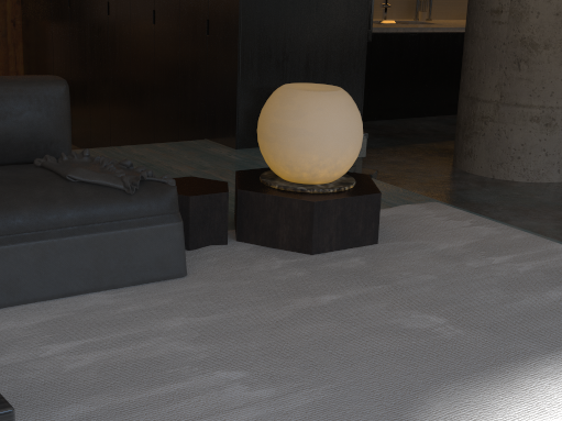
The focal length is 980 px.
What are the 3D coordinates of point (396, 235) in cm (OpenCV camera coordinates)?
(52, 11, 440)

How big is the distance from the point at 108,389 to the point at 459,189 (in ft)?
16.3

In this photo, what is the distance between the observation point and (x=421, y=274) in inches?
152

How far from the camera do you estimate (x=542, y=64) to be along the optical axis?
24.4 ft

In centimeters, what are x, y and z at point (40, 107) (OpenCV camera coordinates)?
(-92, -39, 383)

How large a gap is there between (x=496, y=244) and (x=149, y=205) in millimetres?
1628

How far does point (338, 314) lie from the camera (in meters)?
3.38

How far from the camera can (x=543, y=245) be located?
4330 millimetres

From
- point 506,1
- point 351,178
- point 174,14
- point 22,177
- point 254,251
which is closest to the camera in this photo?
point 22,177

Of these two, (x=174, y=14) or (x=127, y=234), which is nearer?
(x=127, y=234)

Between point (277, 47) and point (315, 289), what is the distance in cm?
282

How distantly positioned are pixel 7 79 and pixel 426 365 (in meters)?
1.97

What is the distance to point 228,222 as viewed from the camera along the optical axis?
4516 mm

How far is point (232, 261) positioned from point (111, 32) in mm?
3955

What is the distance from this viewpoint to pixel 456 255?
4127mm

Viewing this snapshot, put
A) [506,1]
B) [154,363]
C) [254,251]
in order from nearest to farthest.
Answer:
1. [154,363]
2. [254,251]
3. [506,1]

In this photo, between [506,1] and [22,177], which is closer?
[22,177]

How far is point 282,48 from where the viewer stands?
616cm

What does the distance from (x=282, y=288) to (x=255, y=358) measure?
0.67m

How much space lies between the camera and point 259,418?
2624mm

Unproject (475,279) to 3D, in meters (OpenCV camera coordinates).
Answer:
(0.77, 0.27, 3.82)

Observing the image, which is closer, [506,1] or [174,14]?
[174,14]

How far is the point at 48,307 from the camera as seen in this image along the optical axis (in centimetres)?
337
